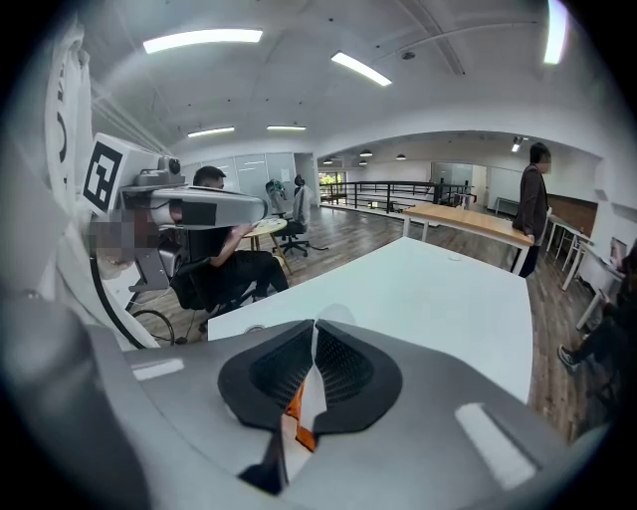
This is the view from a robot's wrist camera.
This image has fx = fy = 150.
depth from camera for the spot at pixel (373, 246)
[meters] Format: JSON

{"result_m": 2.19}

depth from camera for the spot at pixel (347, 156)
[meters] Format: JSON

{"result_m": 4.72}

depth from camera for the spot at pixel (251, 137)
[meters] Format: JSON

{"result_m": 3.68}

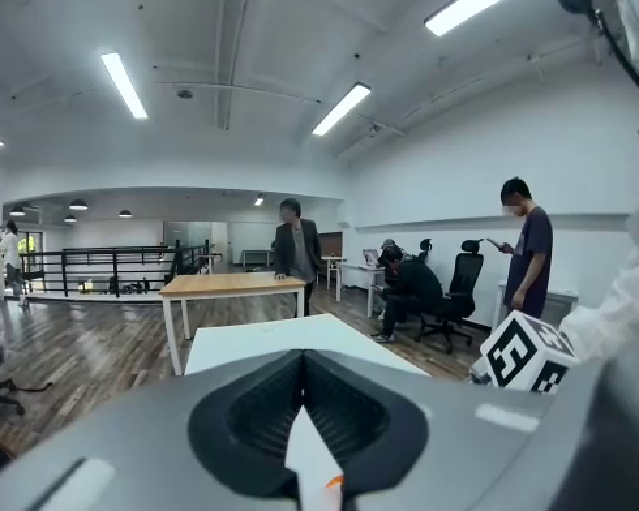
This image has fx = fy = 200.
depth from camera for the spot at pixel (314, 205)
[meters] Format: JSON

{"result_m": 4.98}

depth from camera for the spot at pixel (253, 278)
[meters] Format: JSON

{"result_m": 1.74}

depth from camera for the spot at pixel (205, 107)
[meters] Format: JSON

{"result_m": 2.28}

